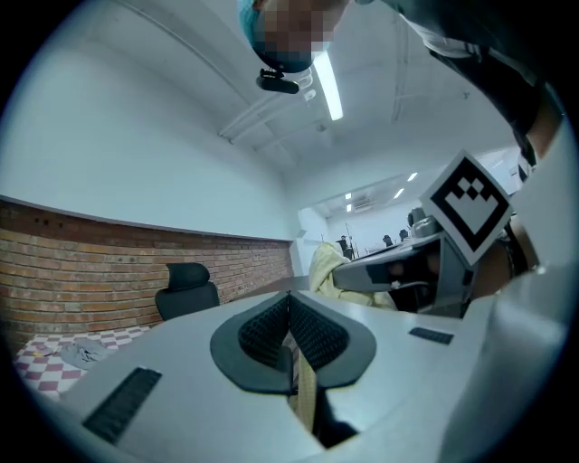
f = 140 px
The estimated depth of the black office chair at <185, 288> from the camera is 0.7 m.
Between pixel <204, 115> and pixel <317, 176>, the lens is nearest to pixel <204, 115>.
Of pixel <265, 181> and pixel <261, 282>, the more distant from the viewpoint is pixel <265, 181>.
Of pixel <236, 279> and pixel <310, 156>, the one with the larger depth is pixel <310, 156>.
